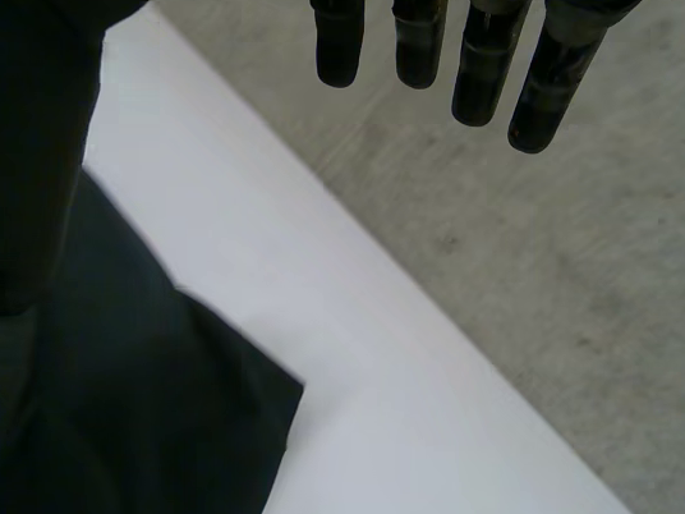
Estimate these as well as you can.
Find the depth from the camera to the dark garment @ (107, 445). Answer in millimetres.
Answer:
236
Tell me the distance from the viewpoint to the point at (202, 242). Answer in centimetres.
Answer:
41.6
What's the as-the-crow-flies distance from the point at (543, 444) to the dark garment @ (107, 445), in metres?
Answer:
0.519
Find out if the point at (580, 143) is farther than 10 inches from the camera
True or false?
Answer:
true
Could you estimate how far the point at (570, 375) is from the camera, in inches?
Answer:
25.2
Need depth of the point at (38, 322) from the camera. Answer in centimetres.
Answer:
25.6
